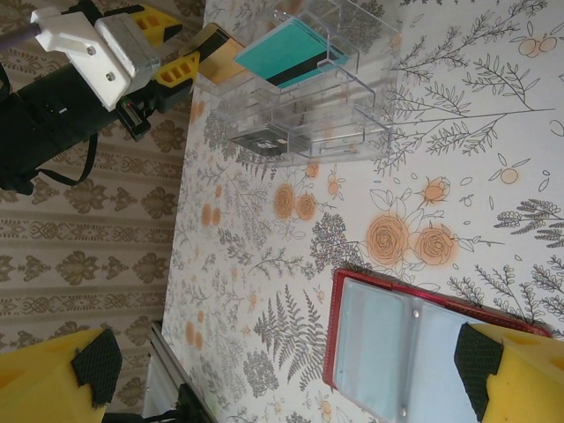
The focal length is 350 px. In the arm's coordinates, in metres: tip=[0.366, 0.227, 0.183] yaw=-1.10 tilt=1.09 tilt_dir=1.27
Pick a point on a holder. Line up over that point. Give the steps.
Holder: at (397, 344)
Going straight down, the gripper lands at: (532, 311)
Error right in the picture: about -0.086 m
Error up in the picture: about -0.025 m
Picture right, in the arm's axes = (cos(yaw), sin(yaw)) = (cos(-1.10), sin(-1.10)) = (0.454, -0.891)
Picture up, in the arm's axes = (-sin(yaw), cos(yaw)) = (0.891, 0.454)
Move = error right * picture right + error up * picture up = -0.086 * (0.454, -0.891) + (-0.025) * (0.891, 0.454) = (-0.061, 0.065) m
Target = tip + move = (0.366, 0.227) + (-0.061, 0.065) = (0.305, 0.292) m
Distance to move = sqrt((-0.061)^2 + 0.065^2) = 0.089 m
Lined up already (within 0.02 m)? 0.089 >= 0.02, so no
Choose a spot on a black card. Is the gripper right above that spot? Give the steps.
Black card: at (259, 141)
Going straight down, the gripper lands at: (532, 311)
Error right in the picture: about -0.215 m
Error up in the picture: about 0.173 m
Picture right, in the arm's axes = (cos(yaw), sin(yaw)) = (cos(-1.10), sin(-1.10)) = (0.454, -0.891)
Picture up, in the arm's axes = (-sin(yaw), cos(yaw)) = (0.891, 0.454)
Move = error right * picture right + error up * picture up = -0.215 * (0.454, -0.891) + 0.173 * (0.891, 0.454) = (0.057, 0.270) m
Target = tip + move = (0.366, 0.227) + (0.057, 0.270) = (0.423, 0.497) m
Distance to move = sqrt(0.057^2 + 0.270^2) = 0.276 m
Lined up (within 0.02 m)? 0.276 >= 0.02, so no
